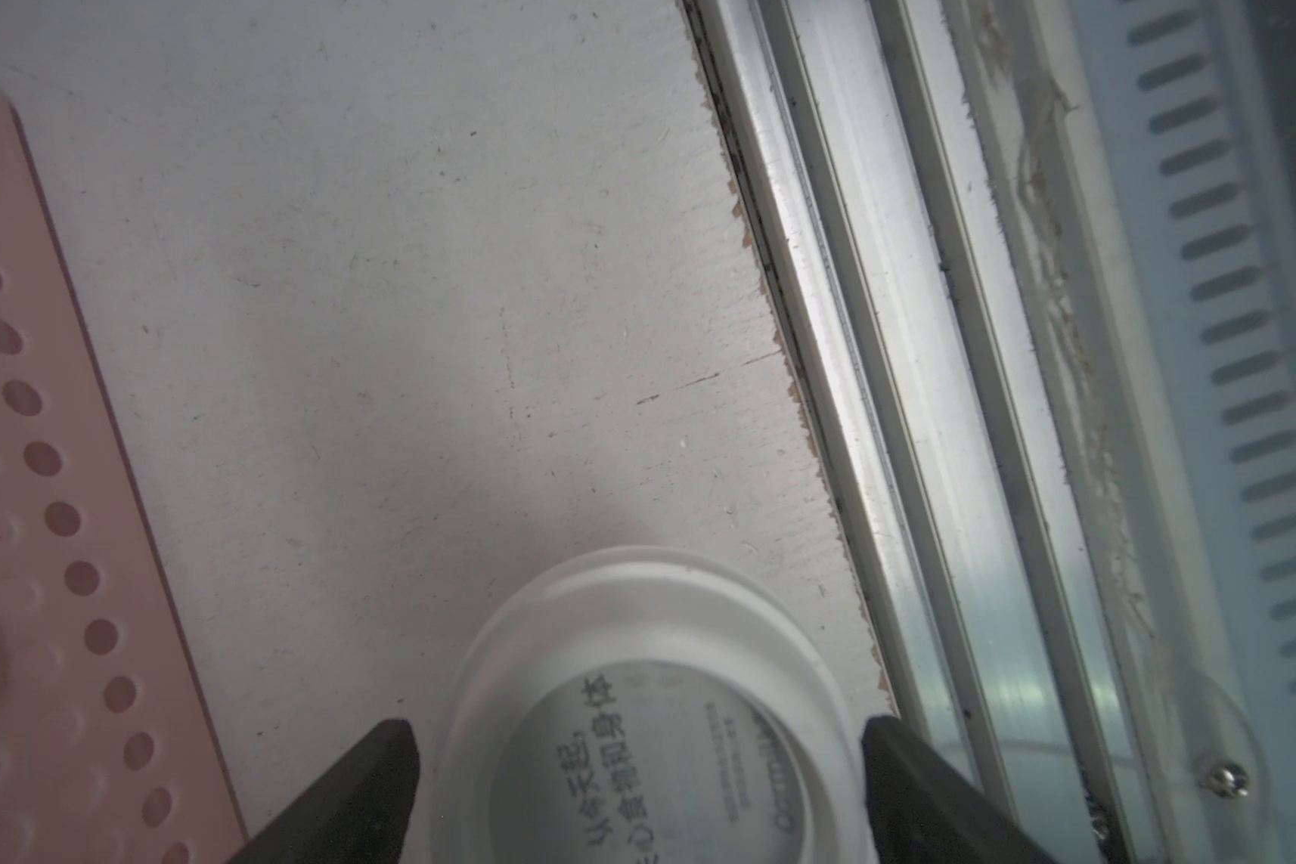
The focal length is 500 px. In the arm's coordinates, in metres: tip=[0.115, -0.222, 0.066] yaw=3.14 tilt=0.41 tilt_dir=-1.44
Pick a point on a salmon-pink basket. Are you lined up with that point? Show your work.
Salmon-pink basket: at (23, 654)
Where the gripper would land: (614, 728)
Error right in the image ≈ -0.128 m
Error up in the image ≈ 0.008 m
Image right, in the arm's axes = (cos(yaw), sin(yaw)) = (cos(3.14), sin(3.14)) = (-1.000, 0.002)
Image up, in the arm's axes = (-sin(yaw), cos(yaw)) = (-0.002, -1.000)
Move = error right × image right + error up × image up = -0.128 × (-1.000, 0.002) + 0.008 × (-0.002, -1.000) = (0.128, -0.008) m
Goal = tip + move = (0.115, -0.222) + (0.128, -0.008) = (0.243, -0.230) m
Length of the move = √(0.128² + (-0.008)²) = 0.128 m
Lined up (within 0.02 m)? 0.128 ≥ 0.02, so no
